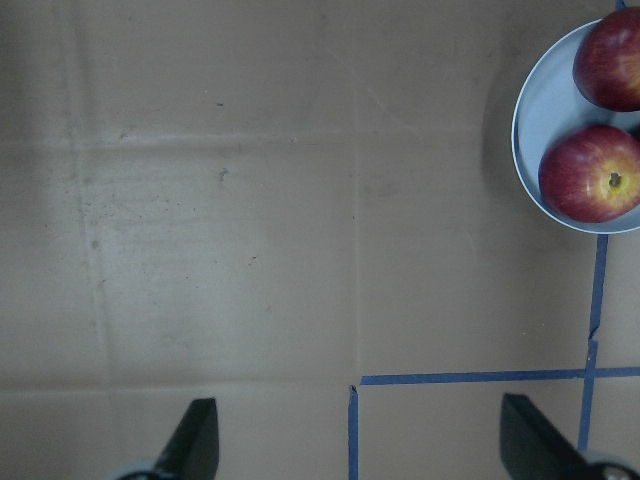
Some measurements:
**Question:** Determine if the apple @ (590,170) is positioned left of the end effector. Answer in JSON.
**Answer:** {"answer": false}

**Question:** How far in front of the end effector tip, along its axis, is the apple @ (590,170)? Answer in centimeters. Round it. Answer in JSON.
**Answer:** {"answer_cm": 20}

